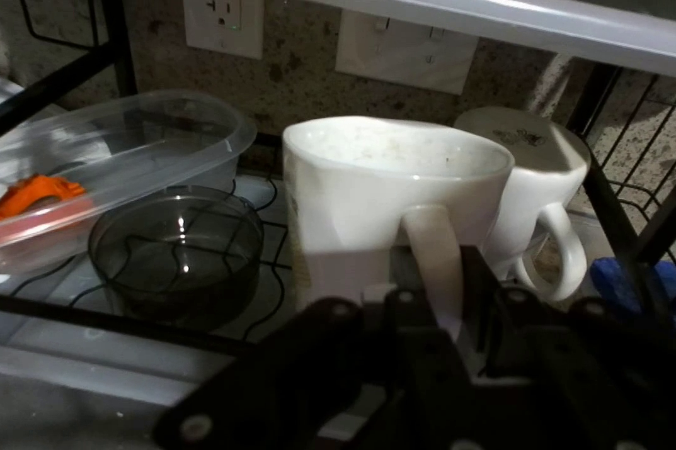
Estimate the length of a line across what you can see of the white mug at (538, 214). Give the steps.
Actual span: about 14.6 cm
Endpoints: (515, 110), (557, 300)
Span in pixels = sqrt((557 - 515)^2 + (300 - 110)^2) = 195 px
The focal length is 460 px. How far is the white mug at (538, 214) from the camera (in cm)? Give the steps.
Distance from the camera = focal length * actual span / span in pixels = 460 * 14.6 / 195 = 34.4 cm
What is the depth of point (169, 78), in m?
0.44
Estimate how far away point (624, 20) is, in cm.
16.9
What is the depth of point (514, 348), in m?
0.11
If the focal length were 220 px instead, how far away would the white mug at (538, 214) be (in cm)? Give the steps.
Distance from the camera = focal length * actual span / span in pixels = 220 * 14.6 / 195 = 16.5 cm
